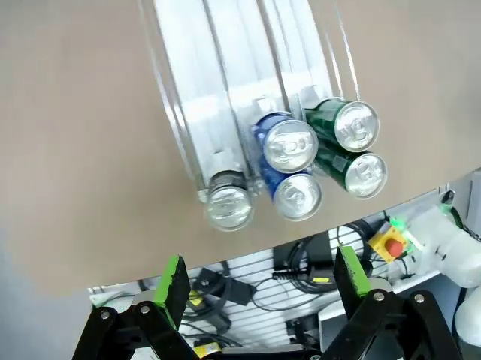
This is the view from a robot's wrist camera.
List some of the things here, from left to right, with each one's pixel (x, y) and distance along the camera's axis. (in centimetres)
- blue soda can: [288, 145], 25.2 cm
- blue soda can: [297, 196], 27.1 cm
- green soda can: [352, 126], 25.1 cm
- green soda can: [363, 175], 26.8 cm

